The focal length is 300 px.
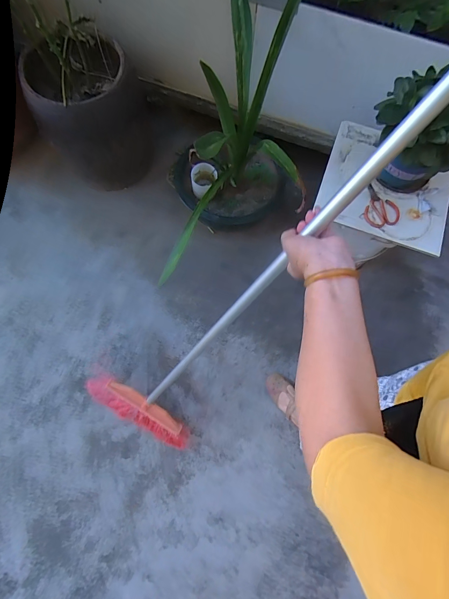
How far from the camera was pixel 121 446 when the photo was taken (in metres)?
1.144

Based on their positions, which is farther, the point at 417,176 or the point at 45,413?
the point at 45,413

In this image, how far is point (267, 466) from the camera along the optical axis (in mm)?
1113

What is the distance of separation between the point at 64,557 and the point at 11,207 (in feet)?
4.720

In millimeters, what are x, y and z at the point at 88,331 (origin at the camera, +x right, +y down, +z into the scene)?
(-560, 132, 1254)

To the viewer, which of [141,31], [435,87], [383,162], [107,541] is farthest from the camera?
[141,31]

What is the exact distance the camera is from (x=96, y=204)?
4.577ft

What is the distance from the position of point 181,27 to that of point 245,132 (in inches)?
19.49

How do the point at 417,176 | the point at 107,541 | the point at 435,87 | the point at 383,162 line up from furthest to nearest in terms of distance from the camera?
the point at 107,541 → the point at 417,176 → the point at 383,162 → the point at 435,87

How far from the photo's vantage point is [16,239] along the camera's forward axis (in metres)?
1.372

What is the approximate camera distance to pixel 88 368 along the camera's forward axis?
1.209m

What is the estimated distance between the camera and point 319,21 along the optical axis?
36.87 inches

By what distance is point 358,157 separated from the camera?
102.4cm

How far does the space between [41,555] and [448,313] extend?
1.810 meters

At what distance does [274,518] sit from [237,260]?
1013mm

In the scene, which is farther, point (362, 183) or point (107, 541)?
point (107, 541)

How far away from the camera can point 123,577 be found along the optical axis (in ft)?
3.388

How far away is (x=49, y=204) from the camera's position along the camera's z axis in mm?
1421

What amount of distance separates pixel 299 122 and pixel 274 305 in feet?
2.620

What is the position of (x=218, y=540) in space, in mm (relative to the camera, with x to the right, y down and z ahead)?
(-20, 839, 1057)

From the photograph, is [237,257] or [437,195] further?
[237,257]

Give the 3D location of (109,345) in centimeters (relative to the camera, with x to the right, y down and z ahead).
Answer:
(-47.2, 18.8, 124.3)

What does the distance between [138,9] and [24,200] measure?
0.916 metres
